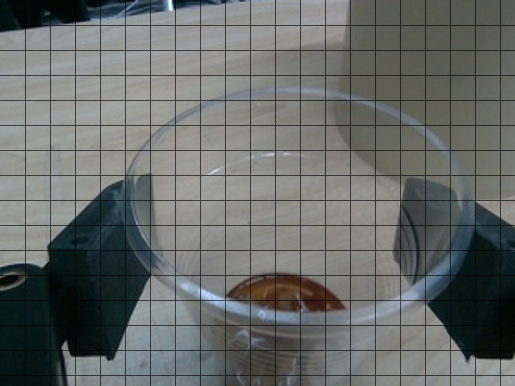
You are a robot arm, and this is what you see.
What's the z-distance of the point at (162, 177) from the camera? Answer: The camera is 9.8cm from the point at (162, 177).
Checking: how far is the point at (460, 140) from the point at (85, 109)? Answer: Estimated: 23.4cm.
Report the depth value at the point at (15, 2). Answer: Around 136.9cm.
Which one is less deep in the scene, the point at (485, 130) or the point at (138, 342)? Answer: It looks like the point at (138, 342) is nearer.
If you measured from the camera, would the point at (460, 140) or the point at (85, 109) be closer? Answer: That's the point at (460, 140).
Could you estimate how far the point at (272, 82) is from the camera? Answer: Depth: 28.4cm.
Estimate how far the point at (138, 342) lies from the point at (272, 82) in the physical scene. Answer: Roughly 20.8cm.
